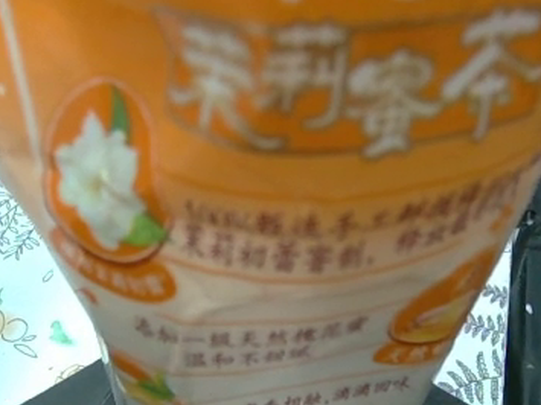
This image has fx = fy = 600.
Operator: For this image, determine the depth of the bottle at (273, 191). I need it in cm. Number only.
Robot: 4.7
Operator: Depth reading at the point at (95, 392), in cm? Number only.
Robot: 9.0
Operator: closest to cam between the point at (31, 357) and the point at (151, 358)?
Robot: point at (151, 358)
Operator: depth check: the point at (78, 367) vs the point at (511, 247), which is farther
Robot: point at (511, 247)
